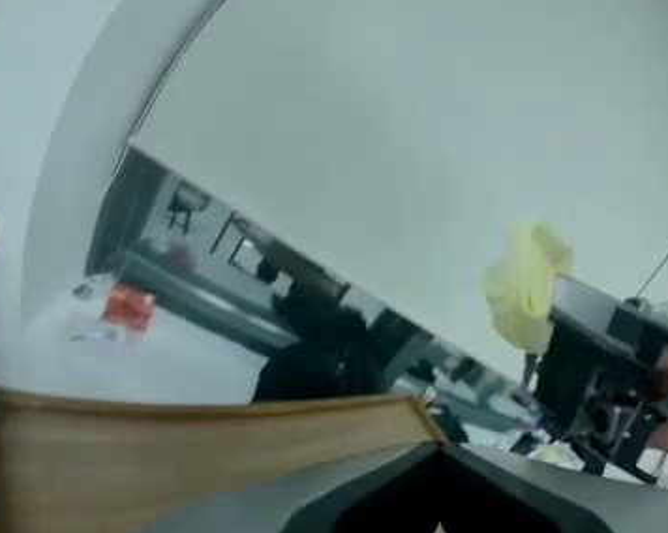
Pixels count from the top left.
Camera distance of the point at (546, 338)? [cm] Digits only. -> 13.2
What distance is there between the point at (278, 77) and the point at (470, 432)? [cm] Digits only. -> 155.3
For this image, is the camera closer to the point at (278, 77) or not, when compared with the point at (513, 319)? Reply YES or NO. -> NO.
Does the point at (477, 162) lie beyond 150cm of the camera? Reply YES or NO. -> NO.
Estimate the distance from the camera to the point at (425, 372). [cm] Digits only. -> 128.1
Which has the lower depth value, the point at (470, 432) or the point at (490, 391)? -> point at (470, 432)
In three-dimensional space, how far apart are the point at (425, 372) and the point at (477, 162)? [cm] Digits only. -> 104.0
